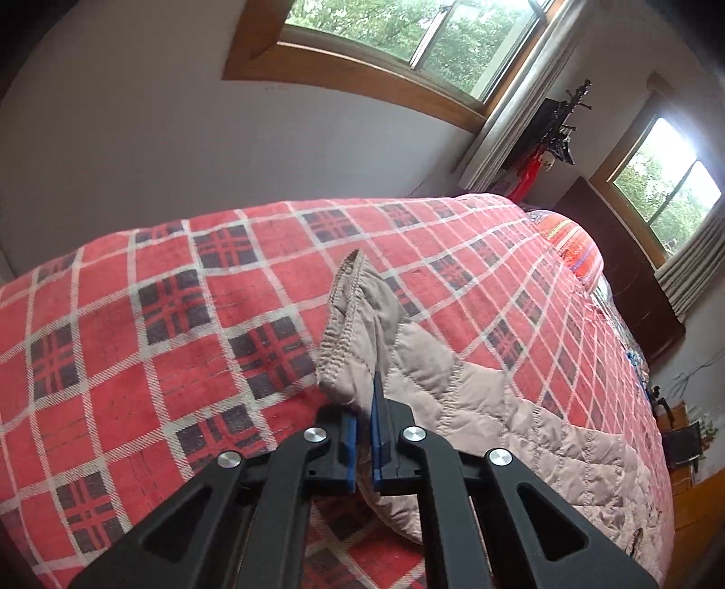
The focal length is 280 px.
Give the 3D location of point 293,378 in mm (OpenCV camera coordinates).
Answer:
(-41, 44, 156)

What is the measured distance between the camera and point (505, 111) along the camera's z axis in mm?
1244

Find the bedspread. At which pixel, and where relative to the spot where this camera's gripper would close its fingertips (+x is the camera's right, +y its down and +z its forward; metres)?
(158, 317), offset (-0.128, -0.026, 0.010)

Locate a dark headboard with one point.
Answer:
[625,281]

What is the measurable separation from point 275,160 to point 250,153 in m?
0.112

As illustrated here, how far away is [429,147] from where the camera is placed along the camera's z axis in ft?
4.381

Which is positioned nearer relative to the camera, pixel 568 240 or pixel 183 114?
pixel 183 114

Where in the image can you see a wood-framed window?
(385,59)

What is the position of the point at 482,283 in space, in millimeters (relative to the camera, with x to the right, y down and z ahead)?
(136, -22, 294)

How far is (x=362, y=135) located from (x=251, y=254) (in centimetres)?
108.4

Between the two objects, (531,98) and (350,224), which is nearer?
(350,224)

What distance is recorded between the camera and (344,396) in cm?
10.0

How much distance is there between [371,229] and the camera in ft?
0.881

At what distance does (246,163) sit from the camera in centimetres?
82.2

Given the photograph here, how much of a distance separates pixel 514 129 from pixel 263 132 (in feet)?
5.112

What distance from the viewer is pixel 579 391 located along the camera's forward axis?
0.263m

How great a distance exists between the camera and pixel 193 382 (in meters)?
0.131

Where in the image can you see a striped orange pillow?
(576, 244)

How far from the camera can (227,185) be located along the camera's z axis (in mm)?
838

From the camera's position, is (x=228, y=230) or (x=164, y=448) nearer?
(x=164, y=448)

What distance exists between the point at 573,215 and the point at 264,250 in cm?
278.9
